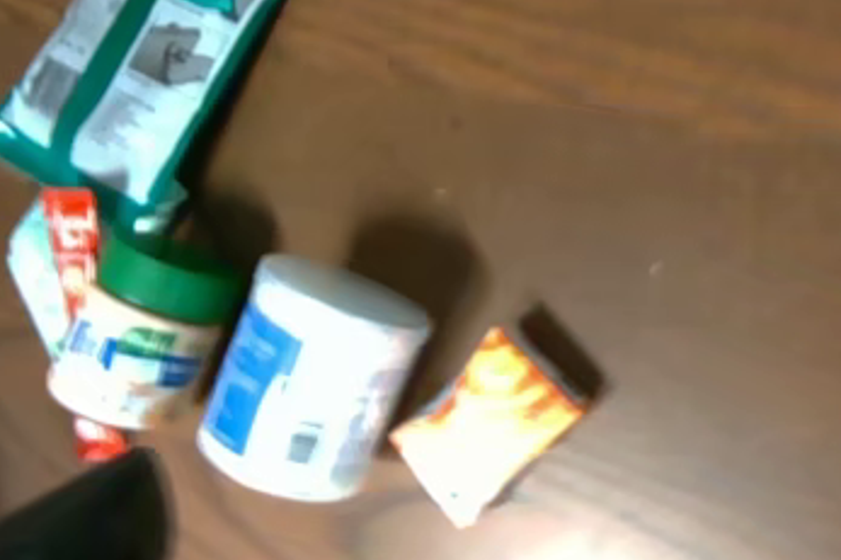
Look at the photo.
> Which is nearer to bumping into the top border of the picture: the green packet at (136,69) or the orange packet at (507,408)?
the green packet
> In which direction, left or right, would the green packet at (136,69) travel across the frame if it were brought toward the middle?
right
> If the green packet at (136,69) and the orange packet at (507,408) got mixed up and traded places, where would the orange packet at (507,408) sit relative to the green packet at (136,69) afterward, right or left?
left
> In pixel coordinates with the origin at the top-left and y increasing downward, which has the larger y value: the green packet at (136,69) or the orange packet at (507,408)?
the orange packet
